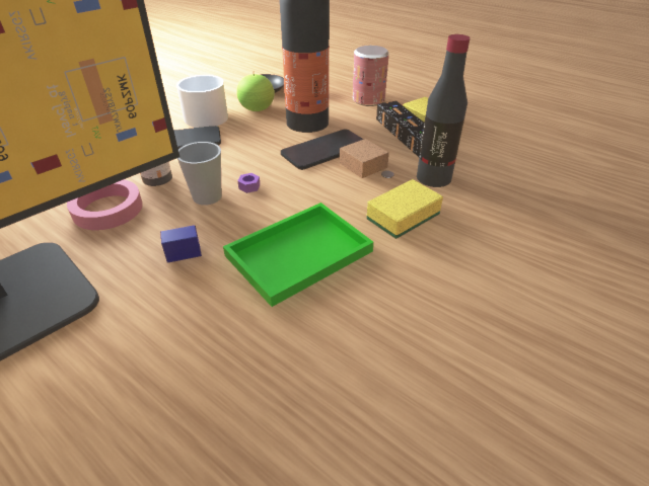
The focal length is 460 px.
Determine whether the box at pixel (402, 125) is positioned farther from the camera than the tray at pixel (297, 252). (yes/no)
Yes.
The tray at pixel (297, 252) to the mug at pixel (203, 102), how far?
44.0 cm.
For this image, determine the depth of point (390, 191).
70.2 cm.
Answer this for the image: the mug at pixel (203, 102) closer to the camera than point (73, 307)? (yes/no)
No.
